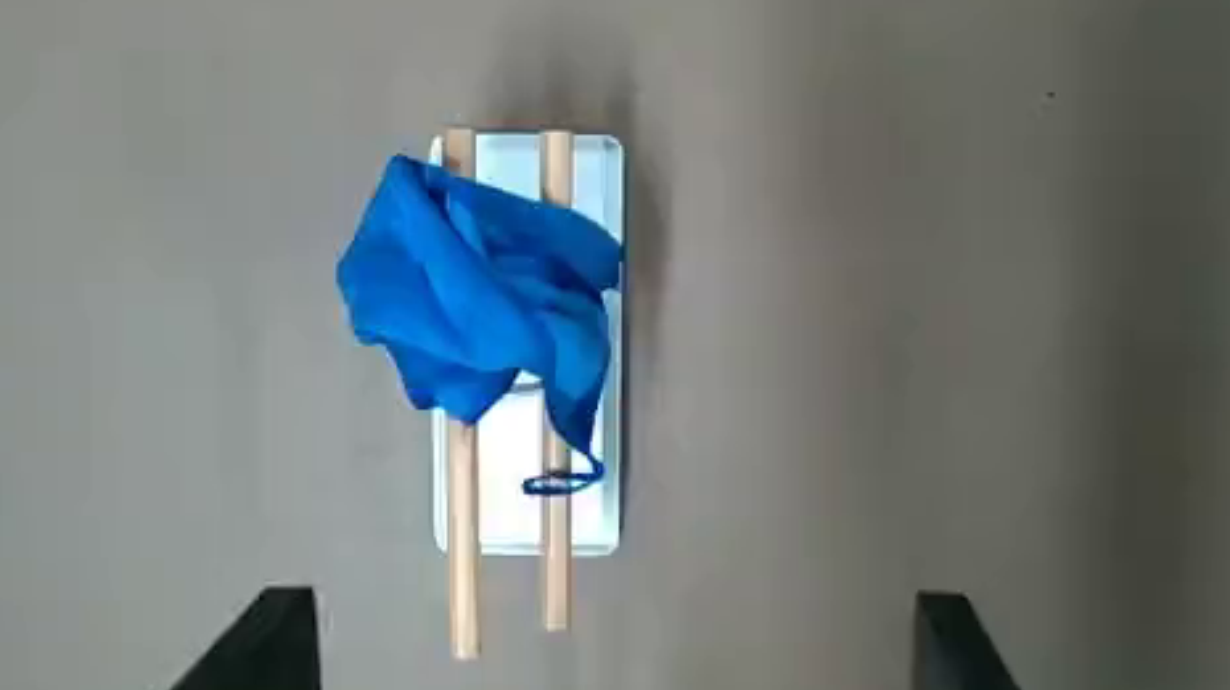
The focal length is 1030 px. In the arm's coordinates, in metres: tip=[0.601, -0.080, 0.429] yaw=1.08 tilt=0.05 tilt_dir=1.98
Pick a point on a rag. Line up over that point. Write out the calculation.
Rag: pixel (474, 292)
Going straight down, the gripper lands at: (650, 300)
Gap right in the image ≈ -0.067 m
Gap up in the image ≈ 0.023 m
Image right, in the arm's axes = (cos(yaw), sin(yaw)) = (cos(1.08), sin(1.08)) = (0.471, 0.882)
Image up, in the arm's axes = (-sin(yaw), cos(yaw)) = (-0.882, 0.471)
Move = gap right × image right + gap up × image up = -0.067 × (0.471, 0.882) + 0.023 × (-0.882, 0.471) = (-0.052, -0.048) m
Goal = tip + move = (0.601, -0.080) + (-0.052, -0.048) = (0.549, -0.128) m
Length of the move = √((-0.052)² + (-0.048)²) = 0.071 m
Lined up before the move (within 0.02 m)? 0.071 ≥ 0.02, so no
